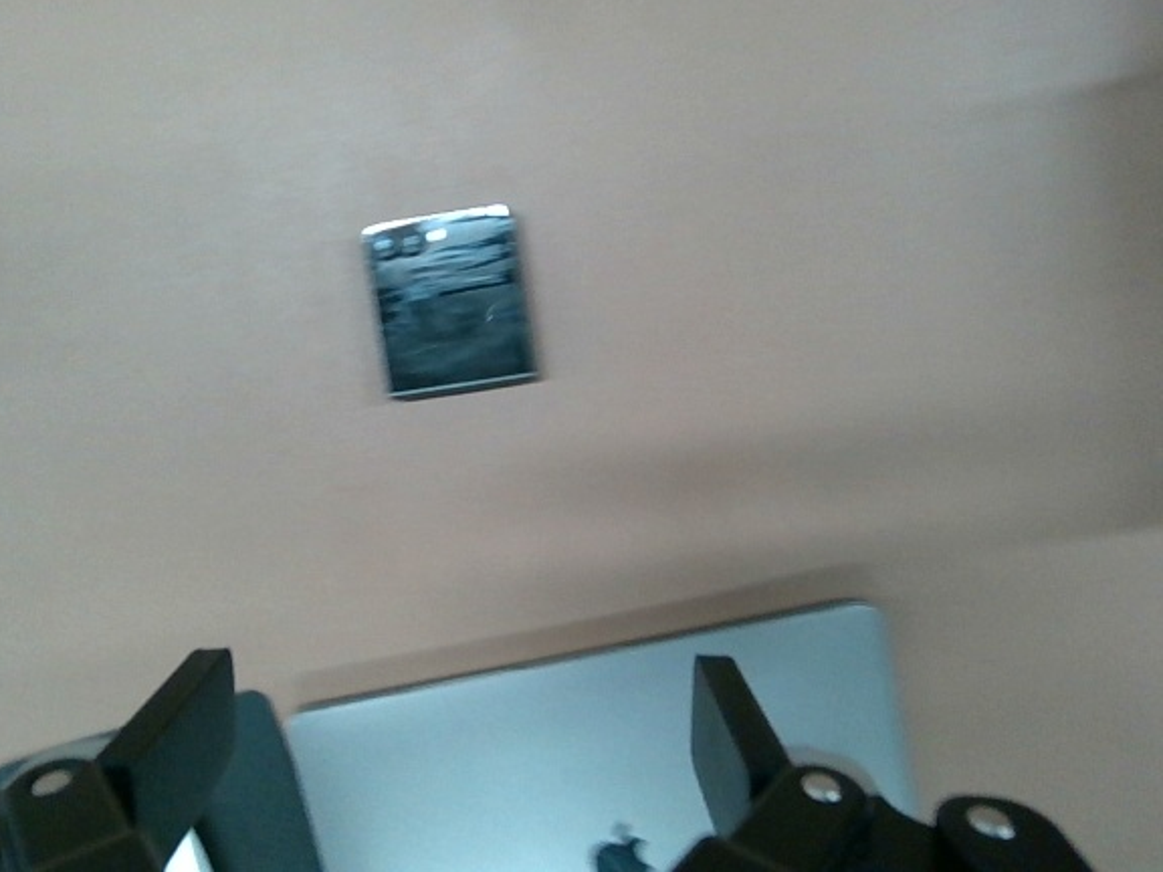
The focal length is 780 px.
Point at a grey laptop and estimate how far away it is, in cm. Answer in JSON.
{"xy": [519, 770], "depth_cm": 39.4}
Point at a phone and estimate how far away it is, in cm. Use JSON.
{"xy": [443, 267], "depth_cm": 37.9}
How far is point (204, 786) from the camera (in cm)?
13.6
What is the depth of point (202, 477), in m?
0.397
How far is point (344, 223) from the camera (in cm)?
38.1
